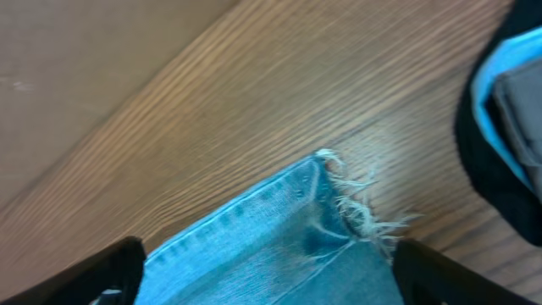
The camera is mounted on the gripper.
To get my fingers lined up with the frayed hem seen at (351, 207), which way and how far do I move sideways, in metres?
0.061 right

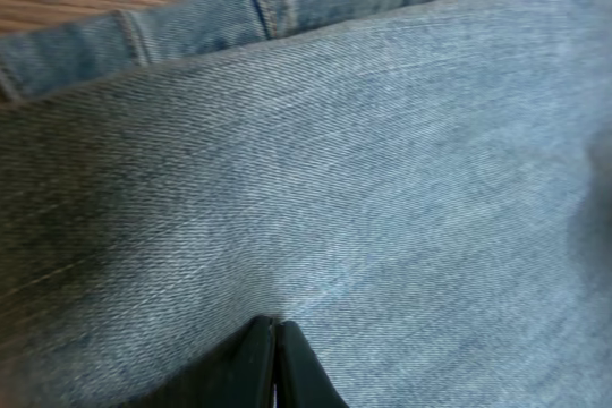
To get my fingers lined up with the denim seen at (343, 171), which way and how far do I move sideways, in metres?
0.024 right

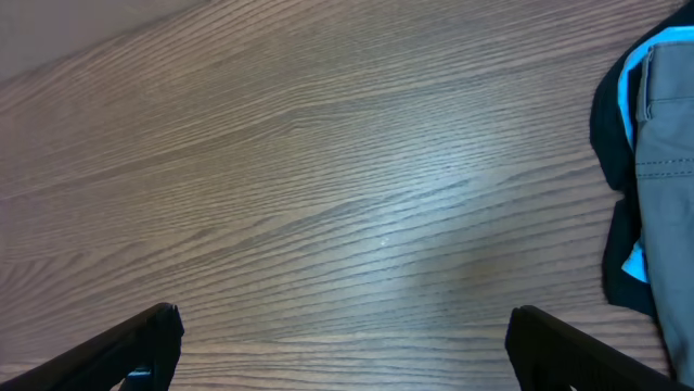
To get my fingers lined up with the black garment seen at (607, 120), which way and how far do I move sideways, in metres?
0.202 right

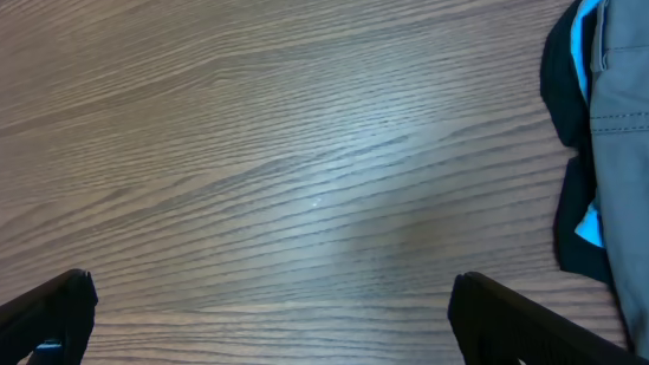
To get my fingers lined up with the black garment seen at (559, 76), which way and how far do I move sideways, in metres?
0.202 right

